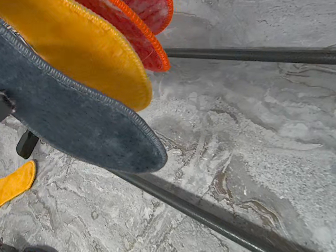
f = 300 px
Q: Ranking point x=288, y=40 and point x=178, y=65 by distance from the camera, which comes out farther?
A: point x=178, y=65
Q: In terms of distance to the camera, which is greater: point x=76, y=196 or point x=262, y=195?
A: point x=76, y=196
Q: How far away does point x=316, y=13 sit from the point where this was shot?
A: 411 mm
Q: Give me the range from the camera to point x=327, y=178.
A: 334 mm
Q: please estimate depth for point x=261, y=236
A: 336 mm
